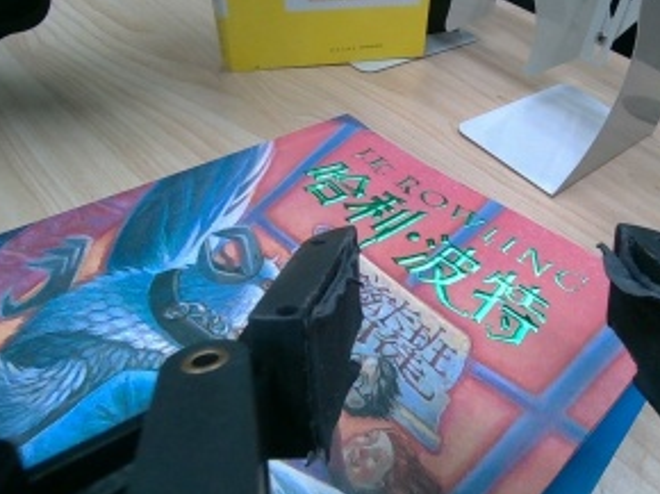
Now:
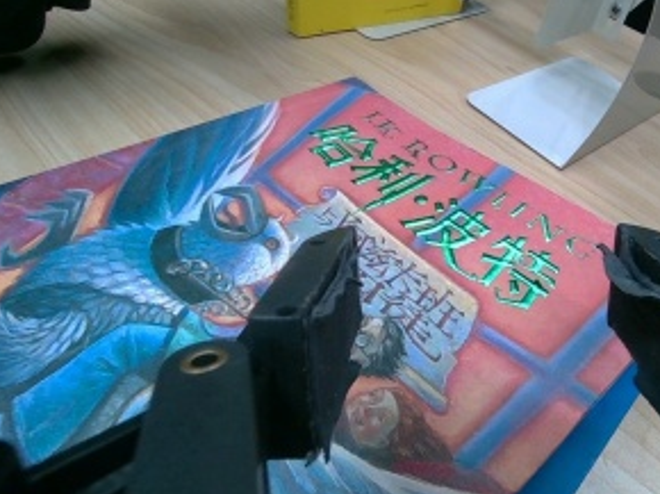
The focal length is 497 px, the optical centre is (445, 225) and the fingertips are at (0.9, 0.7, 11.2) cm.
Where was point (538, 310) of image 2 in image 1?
[528, 346]
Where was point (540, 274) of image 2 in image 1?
[530, 308]
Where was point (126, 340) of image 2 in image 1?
[125, 387]
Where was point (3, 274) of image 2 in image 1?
[4, 324]
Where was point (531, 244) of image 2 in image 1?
[521, 279]
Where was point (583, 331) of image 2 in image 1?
[573, 366]
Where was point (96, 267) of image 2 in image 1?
[95, 314]
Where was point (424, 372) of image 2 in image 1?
[418, 411]
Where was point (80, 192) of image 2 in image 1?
[80, 238]
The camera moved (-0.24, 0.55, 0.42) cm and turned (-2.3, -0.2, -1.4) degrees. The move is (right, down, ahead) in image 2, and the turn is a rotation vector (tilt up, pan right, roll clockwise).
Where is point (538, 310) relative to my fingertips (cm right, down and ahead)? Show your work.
Match in image 1: (528, 346)
Lens distortion: small
Without the rotation = (528, 346) rotated by (2.3, 0.2, 1.4) degrees = (526, 327)
Shift in y = 327 - 310 = 17 px
Pixels from centre = 327 - 225 = 102 px
Depth = (focal length * move down - pixels from centre * move ahead) / shift = (497 * 0.55 - 102 * 0.42) / 17 = (273.35 - 42.84) / 17 = 230.51 / 17 = 13.6 cm
Right of the camera = (x - centre x) * depth / focal length = (538 - 445) * 13.6 / 497 = 2.5 cm
Down from the camera = (y - centre y) * depth / focal length = (310 - 225) * 13.6 / 497 = 2.3 cm
From the fingertips = (right, down, depth) - fingertips = (2.5, 2.3, 13.6) - (0.9, 0.7, 11.2) = (1.6, 1.6, 2.4) cm
Would the fingertips close on that exact spot? no
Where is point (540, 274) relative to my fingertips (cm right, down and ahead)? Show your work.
Match in image 1: (530, 308)
Lens distortion: small
Without the rotation = (530, 308) rotated by (2.3, 0.2, 1.4) degrees = (529, 290)
Shift in y = 290 - 274 = 16 px
Pixels from centre = 290 - 225 = 65 px
Depth = (focal length * move down - pixels from centre * move ahead) / shift = (497 * 0.55 - 65 * 0.42) / 16 = (273.35 - 27.3) / 16 = 246.05 / 16 = 15.4 cm
Right of the camera = (x - centre x) * depth / focal length = (540 - 445) * 15.4 / 497 = 2.9 cm
Down from the camera = (y - centre y) * depth / focal length = (274 - 225) * 15.4 / 497 = 1.5 cm
From the fingertips = (right, down, depth) - fingertips = (2.9, 1.5, 15.4) - (0.9, 0.7, 11.2) = (2.0, 0.8, 4.2) cm
Would the fingertips close on that exact spot? no
